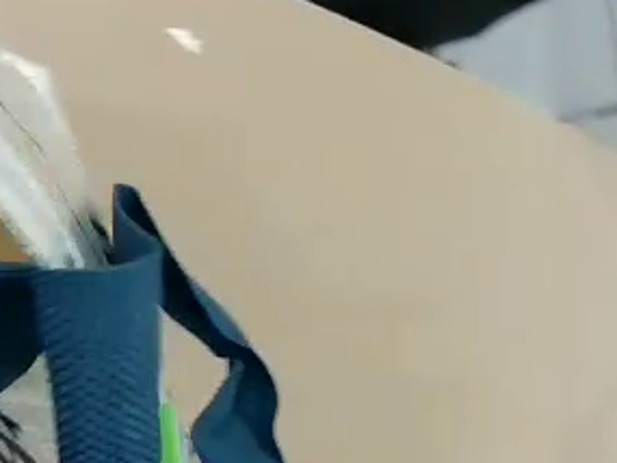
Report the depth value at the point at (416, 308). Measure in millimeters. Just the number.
623

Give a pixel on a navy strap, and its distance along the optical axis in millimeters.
(107, 399), 108 mm

